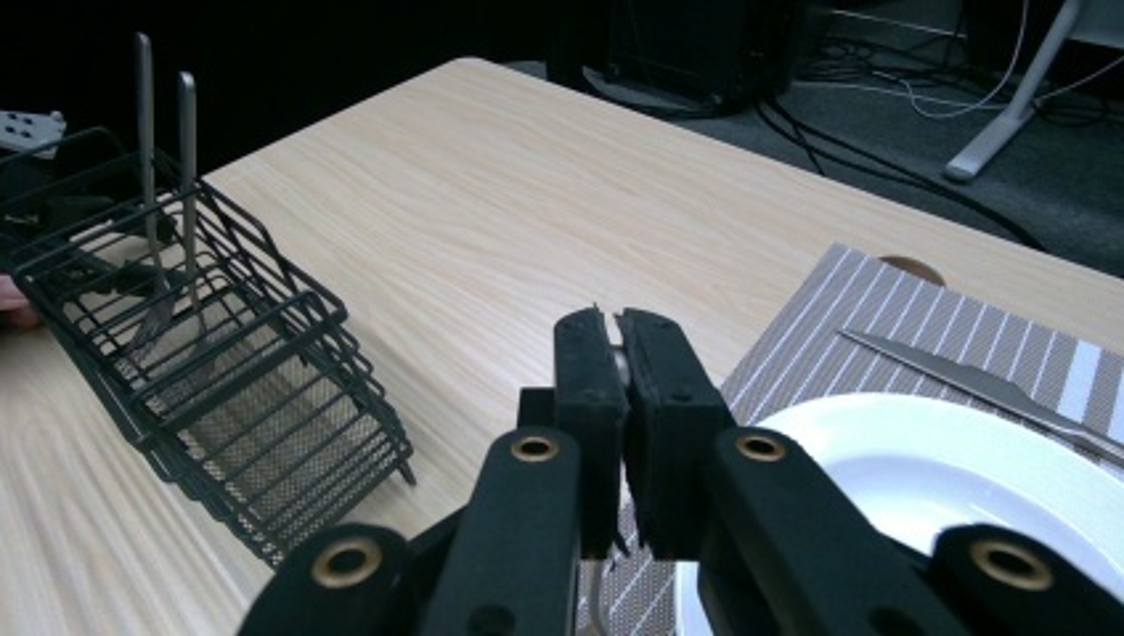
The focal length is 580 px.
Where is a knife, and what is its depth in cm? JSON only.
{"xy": [968, 377], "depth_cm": 32.5}
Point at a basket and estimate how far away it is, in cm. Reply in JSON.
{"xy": [247, 430], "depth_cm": 30.3}
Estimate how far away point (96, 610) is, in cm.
27.0
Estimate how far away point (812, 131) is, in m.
1.719
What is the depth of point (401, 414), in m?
0.337
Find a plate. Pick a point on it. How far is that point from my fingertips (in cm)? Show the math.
Where the fingertips would meet: at (606, 351), depth ≈ 11.2 cm
Plate: at (934, 465), depth ≈ 26.8 cm
Forward = object depth − fingertip depth = 26.8 − 11.2 = 15.6 cm
Right of the fingertips ≈ 16.6 cm
Down from the fingertips ≈ 6.3 cm
Straight-line distance = √(forward² + right² + down²) = √(15.6² + 16.6² + 6.3²) = 23.6 cm
